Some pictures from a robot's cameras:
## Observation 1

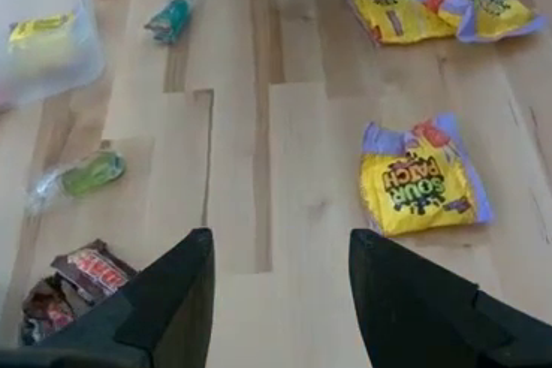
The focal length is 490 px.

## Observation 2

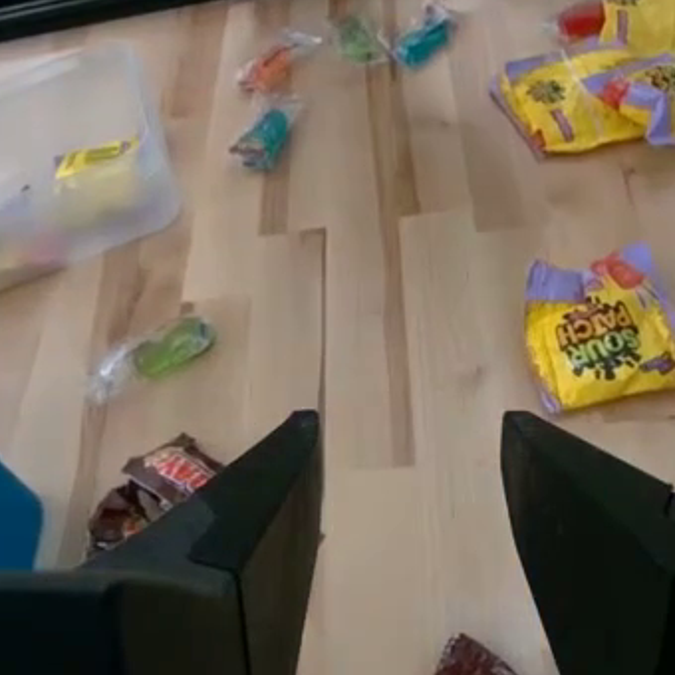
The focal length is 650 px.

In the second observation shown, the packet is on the right.
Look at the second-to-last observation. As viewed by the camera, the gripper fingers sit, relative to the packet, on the left.
